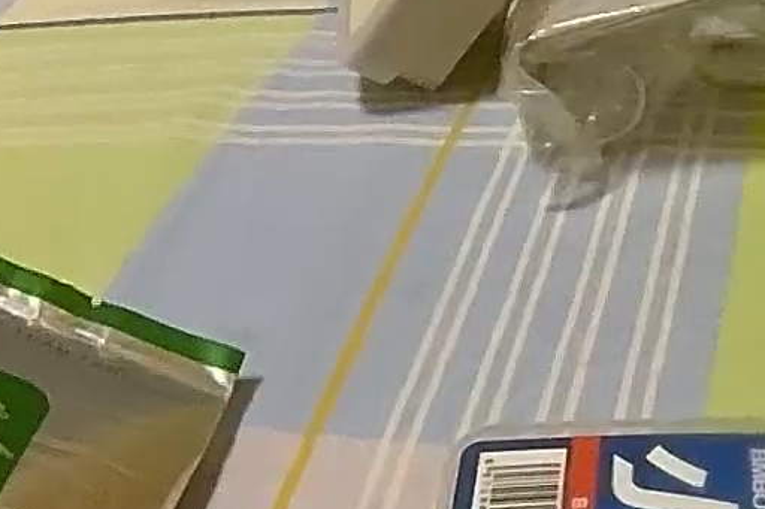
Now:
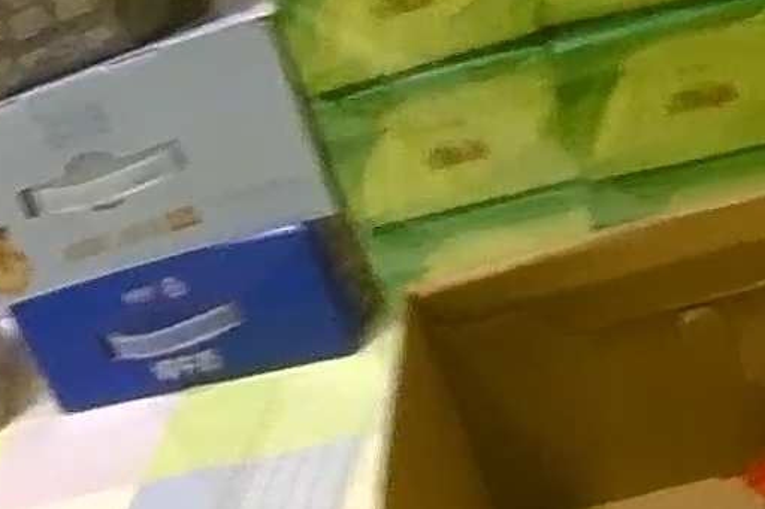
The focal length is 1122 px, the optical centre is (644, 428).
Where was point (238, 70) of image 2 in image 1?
out of view
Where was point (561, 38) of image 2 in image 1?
out of view
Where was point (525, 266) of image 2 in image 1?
out of view
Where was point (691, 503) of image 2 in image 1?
out of view
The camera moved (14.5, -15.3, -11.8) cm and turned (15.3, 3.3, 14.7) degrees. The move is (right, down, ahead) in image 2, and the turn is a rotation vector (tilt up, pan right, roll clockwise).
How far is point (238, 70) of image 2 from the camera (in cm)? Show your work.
Same point in image 1: out of view, so can't triangulate
Depth by eye ≈ 55.3 cm
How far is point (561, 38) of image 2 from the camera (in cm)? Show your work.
Same point in image 1: out of view, so can't triangulate
Depth by eye ≈ 53.7 cm
